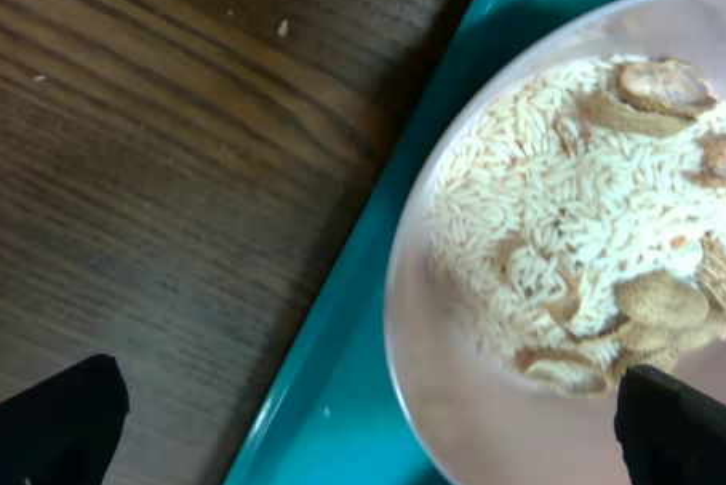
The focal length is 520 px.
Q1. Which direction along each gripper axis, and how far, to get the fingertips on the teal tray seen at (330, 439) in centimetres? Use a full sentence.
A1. Using the gripper's own axes, the move from the fingertips to the teal tray is 1.2 cm left, 6.4 cm down and 4.0 cm forward.

